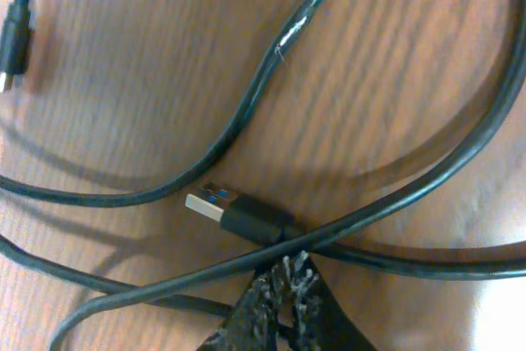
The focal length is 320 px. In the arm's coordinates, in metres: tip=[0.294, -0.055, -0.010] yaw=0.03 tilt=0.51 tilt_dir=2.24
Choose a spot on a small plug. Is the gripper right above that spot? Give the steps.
Small plug: at (10, 66)
Spot straight below the gripper: (286, 284)
Gap right in the image: about -0.118 m
Gap up in the image: about 0.078 m
Image right, in the arm's axes = (cos(yaw), sin(yaw)) = (cos(0.03), sin(0.03)) = (1.000, 0.030)
Image up, in the arm's axes = (-sin(yaw), cos(yaw)) = (-0.030, 1.000)
Move = gap right * image right + gap up * image up = -0.118 * (1.000, 0.030) + 0.078 * (-0.030, 1.000) = (-0.120, 0.074) m
New position = tip + move = (0.294, -0.055) + (-0.120, 0.074) = (0.174, 0.019) m
Distance to move = sqrt((-0.120)^2 + 0.074^2) = 0.141 m
Lined up (within 0.02 m)? 0.141 >= 0.02, so no
